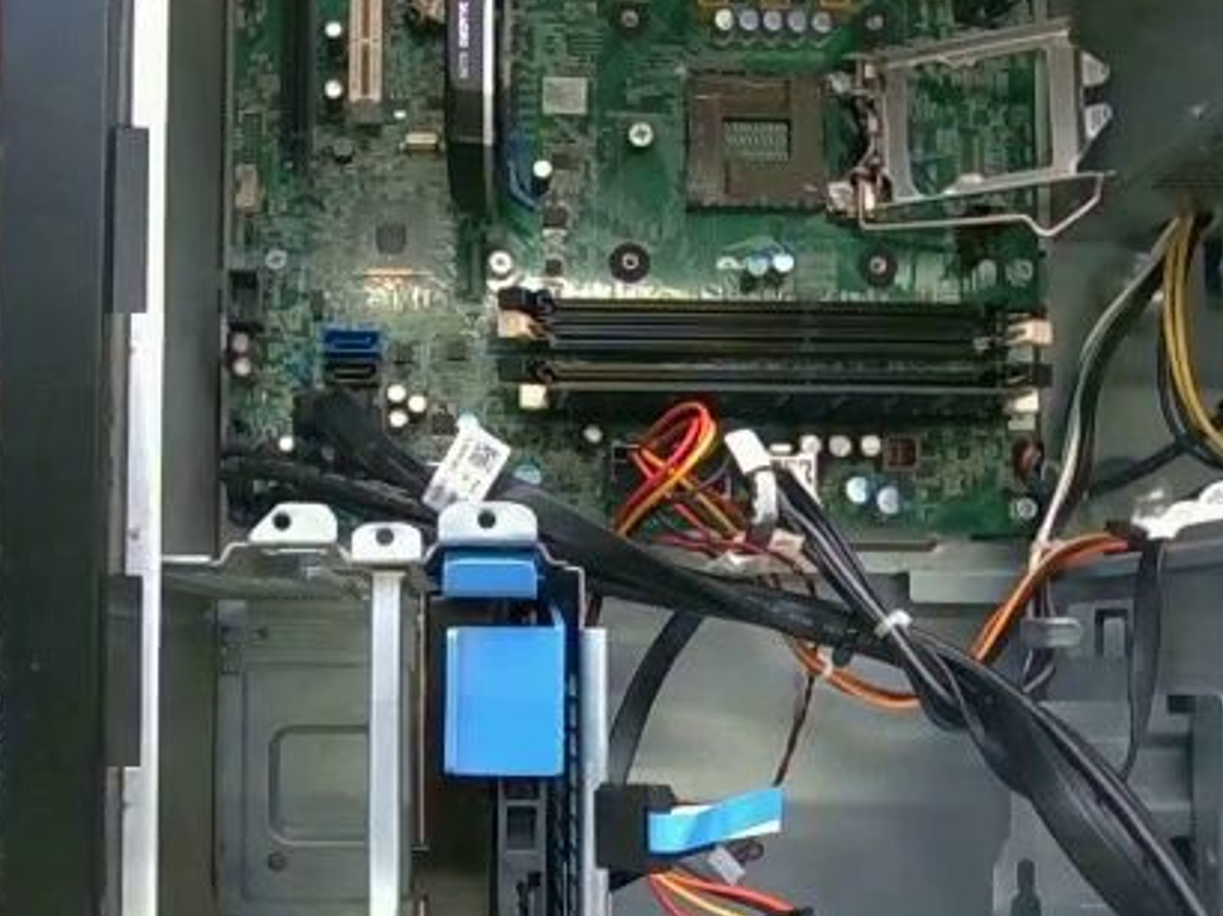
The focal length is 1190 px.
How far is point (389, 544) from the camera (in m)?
0.21
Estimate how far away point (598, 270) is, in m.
0.35
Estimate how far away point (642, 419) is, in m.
0.35
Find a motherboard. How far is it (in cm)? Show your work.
Pixel: (556, 195)
Opposite edges: (231, 211), (1015, 211)
Size in pixels = 1015 - 231 = 784 px
Actual size ≈ 23.2 cm
Depth = focal length · actual size / size in pixels = 1190 · 23.2 / 784 = 35.2 cm
